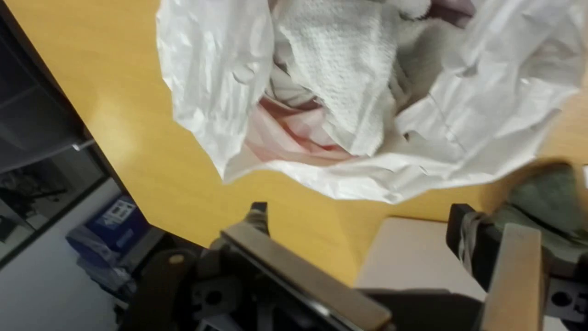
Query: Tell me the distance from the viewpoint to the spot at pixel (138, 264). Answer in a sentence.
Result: Seen from the camera, the spot at pixel (138, 264) lies at a depth of 368.9 cm.
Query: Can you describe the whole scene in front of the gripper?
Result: An open white plastic bag holding pale, crumpled cloths sits on a yellowish tabletop. The dark gripper's two jaws reach in from the bottom of the view, with a flat pale object on the table between them. Past the table's edge on the left are some dark items and a blue package lower down.
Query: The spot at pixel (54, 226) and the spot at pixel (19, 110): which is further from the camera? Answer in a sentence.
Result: As for the spot at pixel (54, 226) and the spot at pixel (19, 110), the farther away is the spot at pixel (54, 226).
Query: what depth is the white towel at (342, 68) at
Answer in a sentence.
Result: Relative to the camera, the white towel at (342, 68) sits at a depth of 27.3 cm.
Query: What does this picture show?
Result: A gripper's view of a yellowish table with an open white plastic bag of light-coloured cloths on it.
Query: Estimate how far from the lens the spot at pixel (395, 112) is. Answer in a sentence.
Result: The z-distance from the camera to the spot at pixel (395, 112) is 29.2 cm.
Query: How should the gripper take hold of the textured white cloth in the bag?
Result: Pinch a fold and lift gently, avoiding the plastic.
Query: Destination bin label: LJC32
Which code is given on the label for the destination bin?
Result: LJC32
